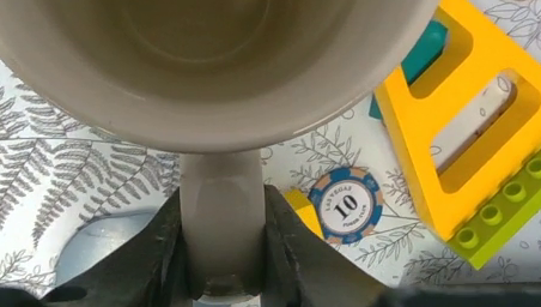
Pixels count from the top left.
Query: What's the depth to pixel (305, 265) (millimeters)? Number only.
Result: 88
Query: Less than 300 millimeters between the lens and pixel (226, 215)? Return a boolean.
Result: True
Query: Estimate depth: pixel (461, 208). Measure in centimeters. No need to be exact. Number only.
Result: 26
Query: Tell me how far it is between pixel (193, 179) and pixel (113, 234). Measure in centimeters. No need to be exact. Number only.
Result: 15
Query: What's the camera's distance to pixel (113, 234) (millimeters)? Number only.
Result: 243
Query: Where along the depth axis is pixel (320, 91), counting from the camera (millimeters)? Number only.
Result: 86
